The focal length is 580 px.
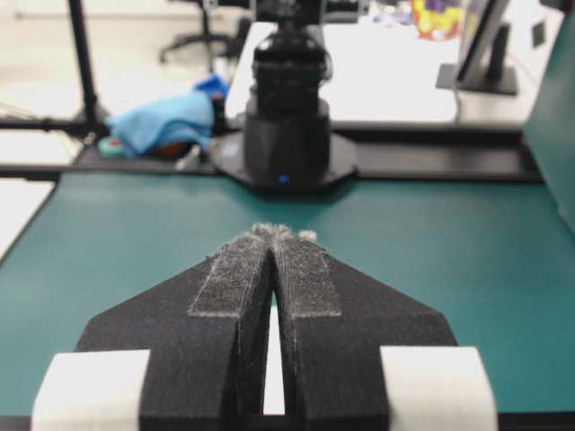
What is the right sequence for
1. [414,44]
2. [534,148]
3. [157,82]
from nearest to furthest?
[534,148]
[414,44]
[157,82]

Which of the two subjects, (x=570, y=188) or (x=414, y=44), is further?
(x=414, y=44)

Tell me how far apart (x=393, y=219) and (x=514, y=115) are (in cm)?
45.6

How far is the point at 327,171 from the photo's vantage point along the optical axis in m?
0.79

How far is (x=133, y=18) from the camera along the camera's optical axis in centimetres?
451.6

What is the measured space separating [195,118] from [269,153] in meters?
0.18

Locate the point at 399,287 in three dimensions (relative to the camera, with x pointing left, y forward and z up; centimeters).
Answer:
(-12.2, 61.7, -6.8)

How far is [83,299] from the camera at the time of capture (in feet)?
1.94

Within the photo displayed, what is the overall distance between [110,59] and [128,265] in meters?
3.33

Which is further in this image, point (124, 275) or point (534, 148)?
point (534, 148)

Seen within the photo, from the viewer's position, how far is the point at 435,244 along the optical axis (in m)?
0.69

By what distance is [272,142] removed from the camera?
2.448 feet

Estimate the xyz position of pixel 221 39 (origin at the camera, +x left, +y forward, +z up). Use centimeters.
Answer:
(39.9, 372.7, 118.0)

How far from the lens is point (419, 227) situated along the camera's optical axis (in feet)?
2.37

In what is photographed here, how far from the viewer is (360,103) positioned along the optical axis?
1.08 m

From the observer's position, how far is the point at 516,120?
1025mm

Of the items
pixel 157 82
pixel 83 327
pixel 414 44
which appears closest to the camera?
pixel 83 327

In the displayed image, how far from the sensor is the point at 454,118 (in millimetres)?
1030

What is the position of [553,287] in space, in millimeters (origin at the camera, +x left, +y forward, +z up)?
(-287, 621, -68)

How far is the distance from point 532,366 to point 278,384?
22.9 centimetres

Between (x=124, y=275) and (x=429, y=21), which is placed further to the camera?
(x=429, y=21)

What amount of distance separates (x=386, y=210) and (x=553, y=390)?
0.32m

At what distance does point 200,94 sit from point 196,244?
327 millimetres
